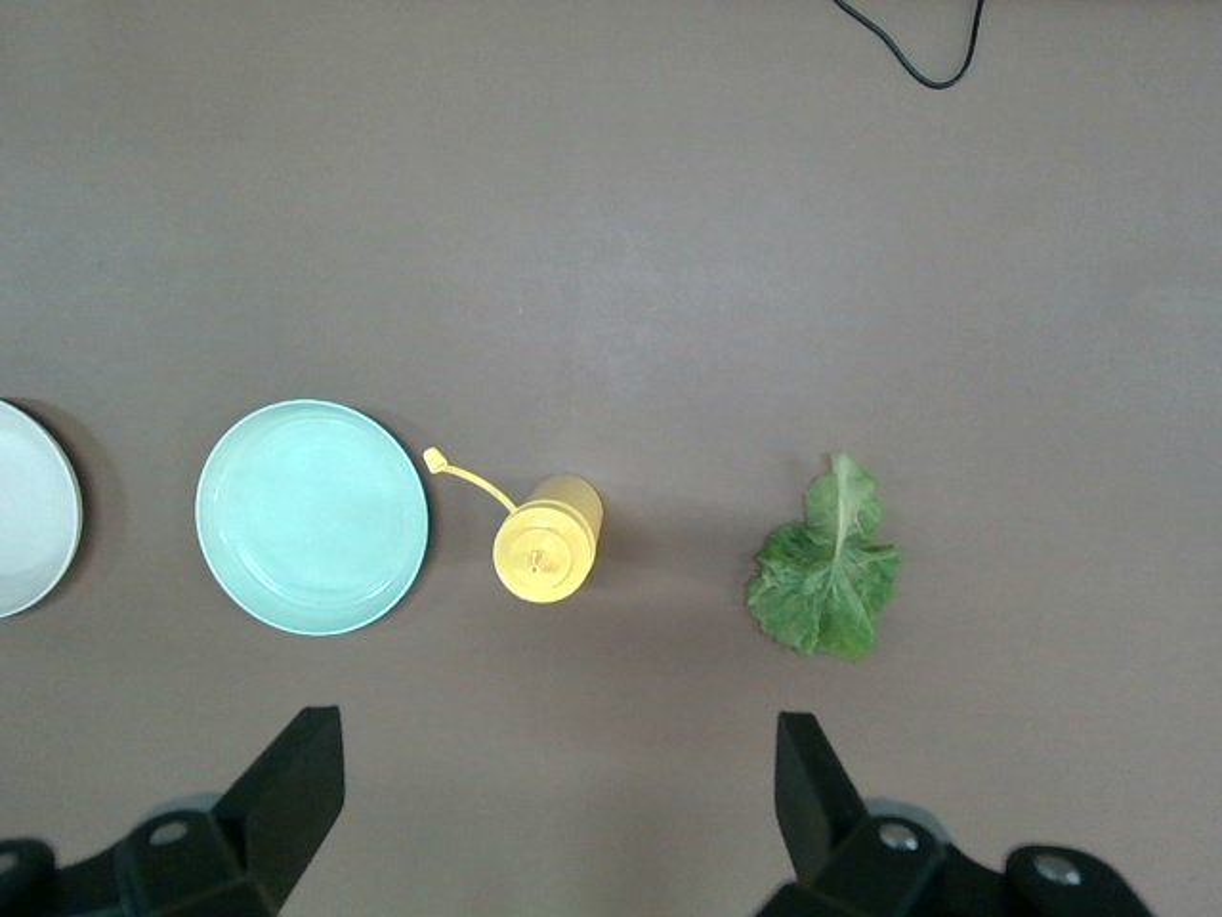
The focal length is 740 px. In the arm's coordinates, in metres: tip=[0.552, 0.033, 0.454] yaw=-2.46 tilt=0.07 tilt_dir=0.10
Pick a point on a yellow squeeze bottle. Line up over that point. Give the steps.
Yellow squeeze bottle: pixel (545, 545)
Going straight down, the gripper lands at: (631, 491)
Offset right in the image ~ -0.047 m
Offset up in the image ~ -0.013 m
Image right, in the arm's axes = (cos(yaw), sin(yaw)) = (cos(-2.46), sin(-2.46)) = (-0.777, -0.630)
Image up, in the arm's axes = (-sin(yaw), cos(yaw)) = (0.630, -0.777)
Move = offset right * image right + offset up * image up = -0.047 * (-0.777, -0.630) + (-0.013) * (0.630, -0.777) = (0.028, 0.040) m
New position = tip + move = (0.552, 0.033) + (0.028, 0.040) = (0.580, 0.073) m
Distance to move = sqrt(0.028**2 + 0.040**2) = 0.049 m
Lined up to begin with (within 0.02 m)? 0.049 >= 0.02, so no
